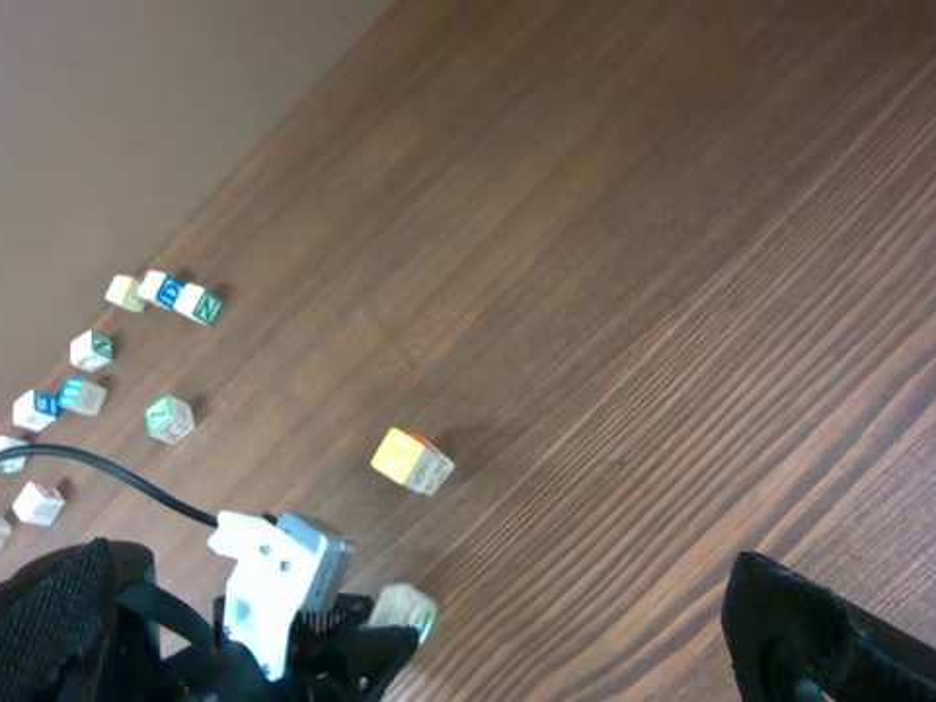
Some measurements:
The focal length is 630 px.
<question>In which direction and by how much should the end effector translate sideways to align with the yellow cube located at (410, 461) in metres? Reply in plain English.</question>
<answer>0.007 meters to the left.</answer>
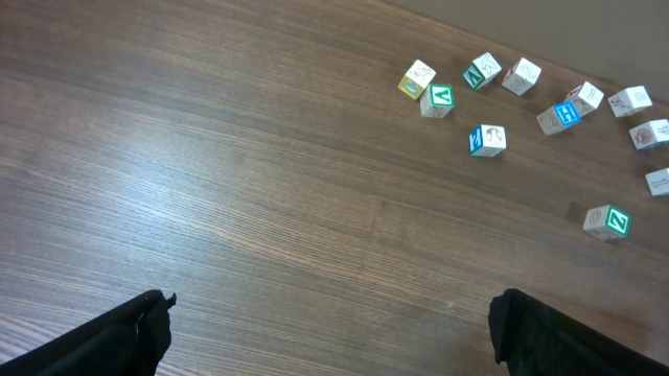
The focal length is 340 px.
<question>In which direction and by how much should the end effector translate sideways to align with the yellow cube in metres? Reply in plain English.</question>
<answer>0.101 meters to the right.</answer>
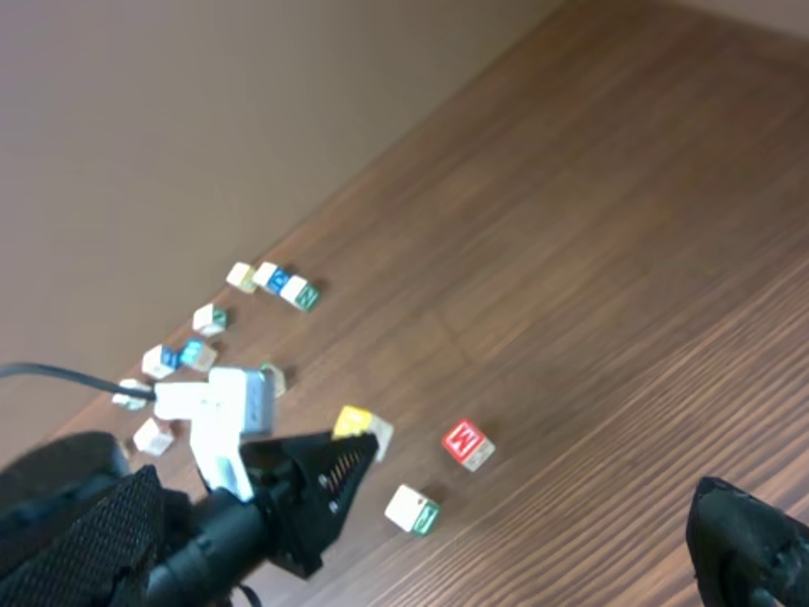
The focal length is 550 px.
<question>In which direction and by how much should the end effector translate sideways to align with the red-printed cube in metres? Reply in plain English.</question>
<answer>0.034 meters to the right.</answer>
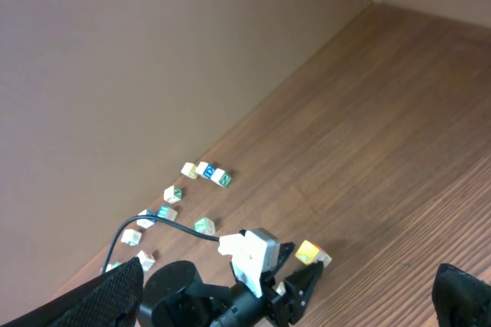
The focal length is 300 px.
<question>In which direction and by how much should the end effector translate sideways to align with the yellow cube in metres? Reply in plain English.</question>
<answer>0.032 meters to the right.</answer>
